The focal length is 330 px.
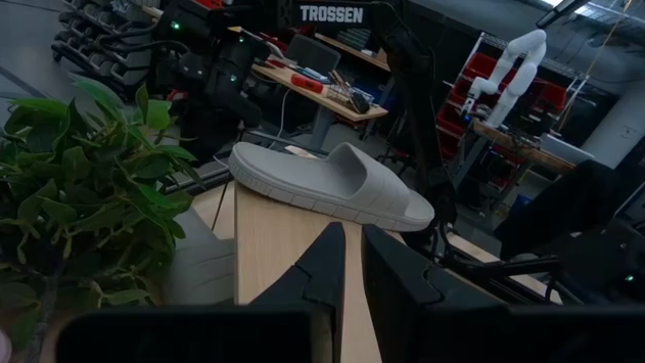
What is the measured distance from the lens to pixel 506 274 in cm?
64.3

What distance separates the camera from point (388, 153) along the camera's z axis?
3.85 m

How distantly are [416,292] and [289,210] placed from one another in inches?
11.52

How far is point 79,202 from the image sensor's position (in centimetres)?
24.6

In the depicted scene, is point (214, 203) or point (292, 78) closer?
point (214, 203)

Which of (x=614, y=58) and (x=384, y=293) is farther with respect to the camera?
(x=614, y=58)

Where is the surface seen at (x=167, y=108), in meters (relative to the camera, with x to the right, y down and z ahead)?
(-0.135, -0.063, 0.286)

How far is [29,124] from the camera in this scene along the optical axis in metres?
0.26

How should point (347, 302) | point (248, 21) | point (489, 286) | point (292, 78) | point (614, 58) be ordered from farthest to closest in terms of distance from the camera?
point (614, 58)
point (292, 78)
point (489, 286)
point (248, 21)
point (347, 302)

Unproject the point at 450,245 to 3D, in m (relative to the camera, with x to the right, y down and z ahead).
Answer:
(0.281, 0.142, 0.725)

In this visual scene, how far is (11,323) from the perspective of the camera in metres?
0.27

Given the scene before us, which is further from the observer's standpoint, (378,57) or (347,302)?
(378,57)

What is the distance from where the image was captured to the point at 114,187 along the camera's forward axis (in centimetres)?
26.0

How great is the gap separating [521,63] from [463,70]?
75.70 inches

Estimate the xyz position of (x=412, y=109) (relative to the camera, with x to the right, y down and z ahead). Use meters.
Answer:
(0.154, -0.122, 0.566)

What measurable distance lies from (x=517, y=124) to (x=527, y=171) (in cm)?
140.2

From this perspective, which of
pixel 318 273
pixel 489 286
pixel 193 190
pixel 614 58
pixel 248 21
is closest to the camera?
pixel 318 273

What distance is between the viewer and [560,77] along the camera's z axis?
143.53 inches

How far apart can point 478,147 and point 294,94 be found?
132.4cm

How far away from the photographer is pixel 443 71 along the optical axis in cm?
389.0

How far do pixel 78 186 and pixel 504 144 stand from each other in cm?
233.6

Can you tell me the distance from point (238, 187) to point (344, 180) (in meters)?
0.12

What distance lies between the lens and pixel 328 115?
7.956 feet
